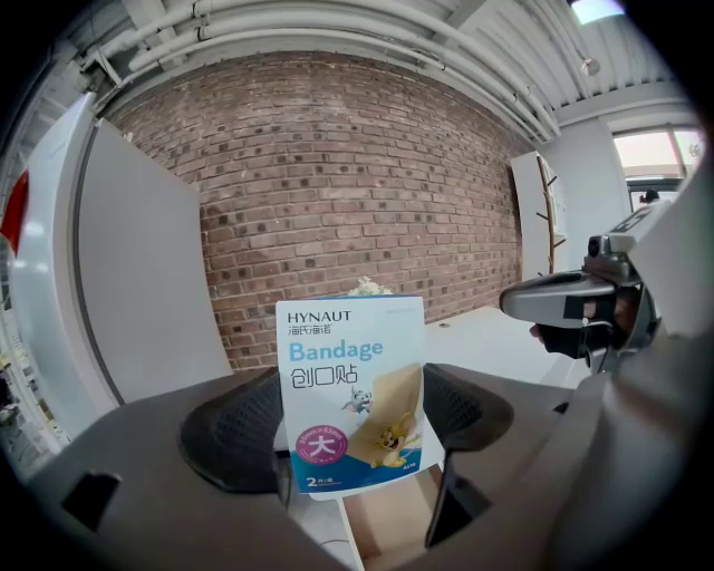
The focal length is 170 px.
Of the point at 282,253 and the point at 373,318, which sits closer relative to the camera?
the point at 373,318

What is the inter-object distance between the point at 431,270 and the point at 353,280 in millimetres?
442

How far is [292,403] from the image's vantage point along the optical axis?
71 millimetres

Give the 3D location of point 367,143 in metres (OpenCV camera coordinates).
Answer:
(0.064, -0.699, 0.669)

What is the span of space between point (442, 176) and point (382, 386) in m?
1.115

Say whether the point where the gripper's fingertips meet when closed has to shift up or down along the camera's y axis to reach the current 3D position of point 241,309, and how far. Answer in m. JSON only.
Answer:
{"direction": "down", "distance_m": 0.044}

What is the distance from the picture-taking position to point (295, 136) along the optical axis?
1.905 feet

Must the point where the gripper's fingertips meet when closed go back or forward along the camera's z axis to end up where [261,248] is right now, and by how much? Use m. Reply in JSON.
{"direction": "forward", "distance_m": 0.518}

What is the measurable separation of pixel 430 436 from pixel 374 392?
0.392 meters

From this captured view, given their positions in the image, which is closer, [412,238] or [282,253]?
[282,253]

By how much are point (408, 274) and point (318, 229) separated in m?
0.489

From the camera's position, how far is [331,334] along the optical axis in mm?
81

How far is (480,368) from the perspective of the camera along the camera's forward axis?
18.69 inches

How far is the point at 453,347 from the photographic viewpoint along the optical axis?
63.3cm

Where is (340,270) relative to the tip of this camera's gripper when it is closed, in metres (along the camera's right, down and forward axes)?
(-0.068, -0.125, 0.621)

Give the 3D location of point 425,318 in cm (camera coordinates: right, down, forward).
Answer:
(40.4, 18.0, 90.2)

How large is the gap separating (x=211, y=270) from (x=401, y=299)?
795mm

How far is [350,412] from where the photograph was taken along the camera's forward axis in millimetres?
76

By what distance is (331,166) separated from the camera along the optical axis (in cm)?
64.9

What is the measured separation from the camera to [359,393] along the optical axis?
8.0 centimetres

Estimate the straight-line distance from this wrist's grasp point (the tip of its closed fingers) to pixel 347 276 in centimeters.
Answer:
64.3

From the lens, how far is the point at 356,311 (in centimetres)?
8.6

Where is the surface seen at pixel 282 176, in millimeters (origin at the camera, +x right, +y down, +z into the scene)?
(-301, -464, 602)

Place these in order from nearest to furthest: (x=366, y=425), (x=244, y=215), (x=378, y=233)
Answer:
(x=366, y=425) → (x=244, y=215) → (x=378, y=233)

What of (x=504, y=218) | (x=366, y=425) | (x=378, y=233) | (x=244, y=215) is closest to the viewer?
(x=366, y=425)

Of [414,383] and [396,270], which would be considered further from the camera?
[396,270]

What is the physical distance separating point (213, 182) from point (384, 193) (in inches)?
30.34
